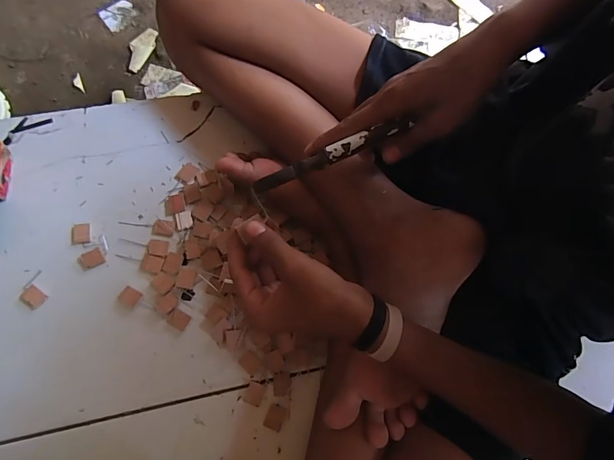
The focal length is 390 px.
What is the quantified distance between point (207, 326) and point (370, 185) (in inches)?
9.88

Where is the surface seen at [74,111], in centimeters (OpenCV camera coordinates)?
(-31.2, -15.9, 53.1)

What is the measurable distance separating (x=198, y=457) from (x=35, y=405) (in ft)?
0.62

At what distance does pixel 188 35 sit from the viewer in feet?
1.50

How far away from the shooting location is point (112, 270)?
18.63 inches

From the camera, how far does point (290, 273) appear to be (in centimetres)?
31.0

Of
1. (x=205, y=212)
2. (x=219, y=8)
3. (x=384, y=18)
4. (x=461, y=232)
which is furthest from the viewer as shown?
(x=384, y=18)

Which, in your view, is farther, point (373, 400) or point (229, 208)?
point (229, 208)

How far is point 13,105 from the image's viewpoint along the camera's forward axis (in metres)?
0.66

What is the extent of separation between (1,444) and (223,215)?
0.34 meters

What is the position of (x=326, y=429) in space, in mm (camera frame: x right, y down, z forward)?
(20, 196, 377)

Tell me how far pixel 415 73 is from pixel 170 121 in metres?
0.35

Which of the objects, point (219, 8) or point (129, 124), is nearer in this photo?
point (219, 8)

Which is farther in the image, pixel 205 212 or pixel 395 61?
pixel 205 212

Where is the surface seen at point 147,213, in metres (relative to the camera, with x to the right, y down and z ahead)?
(-0.203, -0.021, 0.497)

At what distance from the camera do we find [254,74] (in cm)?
45.3

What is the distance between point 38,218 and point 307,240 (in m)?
0.33

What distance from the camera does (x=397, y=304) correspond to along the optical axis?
1.237 ft

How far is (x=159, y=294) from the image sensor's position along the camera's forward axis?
18.35 inches

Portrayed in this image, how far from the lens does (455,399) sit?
323 mm

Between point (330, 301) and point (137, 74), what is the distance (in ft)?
1.91

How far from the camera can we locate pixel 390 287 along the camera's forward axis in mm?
372

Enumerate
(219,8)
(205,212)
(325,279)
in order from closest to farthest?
(325,279)
(219,8)
(205,212)
